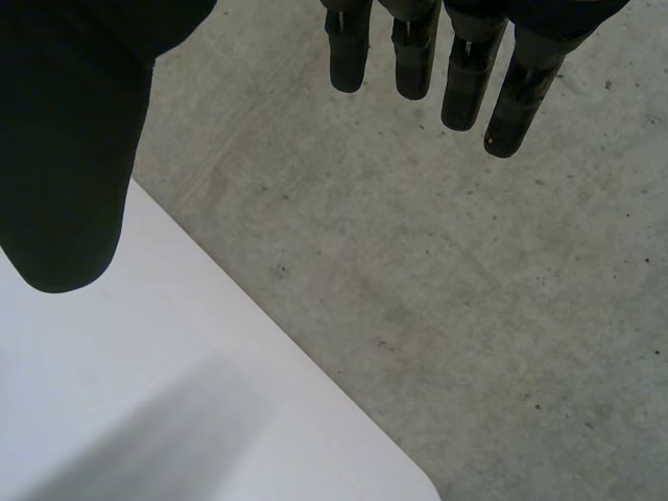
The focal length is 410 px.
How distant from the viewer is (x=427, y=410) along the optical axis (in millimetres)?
663

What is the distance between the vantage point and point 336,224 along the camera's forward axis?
657 millimetres

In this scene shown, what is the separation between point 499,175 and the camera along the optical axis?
23.44 inches

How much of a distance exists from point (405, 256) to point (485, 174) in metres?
0.168

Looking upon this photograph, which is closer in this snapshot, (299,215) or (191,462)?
(191,462)

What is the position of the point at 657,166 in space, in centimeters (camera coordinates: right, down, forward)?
(44.0, -10.9, 54.8)

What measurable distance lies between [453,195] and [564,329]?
0.256 meters

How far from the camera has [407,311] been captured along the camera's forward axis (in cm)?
65.0

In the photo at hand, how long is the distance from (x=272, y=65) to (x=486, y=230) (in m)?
0.419

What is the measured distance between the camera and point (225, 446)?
1.452ft

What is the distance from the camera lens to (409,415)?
0.670 m

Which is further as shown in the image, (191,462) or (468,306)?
(468,306)

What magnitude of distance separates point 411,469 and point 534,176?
0.493m

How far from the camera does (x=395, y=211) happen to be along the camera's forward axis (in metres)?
0.635

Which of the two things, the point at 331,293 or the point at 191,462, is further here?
the point at 331,293

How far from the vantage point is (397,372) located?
0.666 meters

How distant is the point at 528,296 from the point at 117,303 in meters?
0.559

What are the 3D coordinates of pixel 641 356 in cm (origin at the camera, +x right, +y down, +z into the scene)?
(44.6, 15.7, 58.3)

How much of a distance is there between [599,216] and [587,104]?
6.10 inches

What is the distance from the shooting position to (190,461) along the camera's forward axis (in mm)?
402

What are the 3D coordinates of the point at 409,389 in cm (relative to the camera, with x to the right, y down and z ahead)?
(12.9, 23.1, 66.5)
